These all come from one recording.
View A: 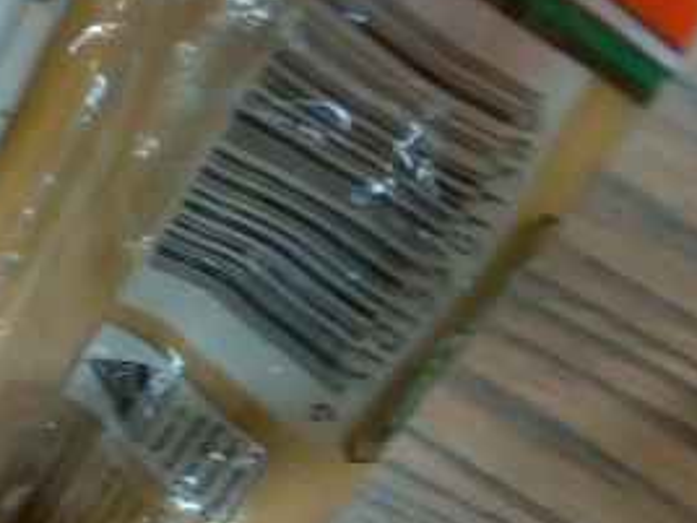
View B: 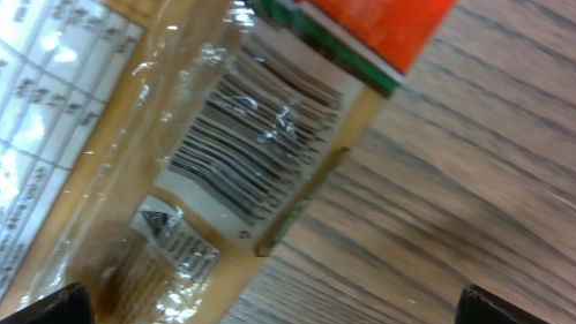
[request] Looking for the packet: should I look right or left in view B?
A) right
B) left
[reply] B) left
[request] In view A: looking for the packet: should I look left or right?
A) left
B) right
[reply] A) left
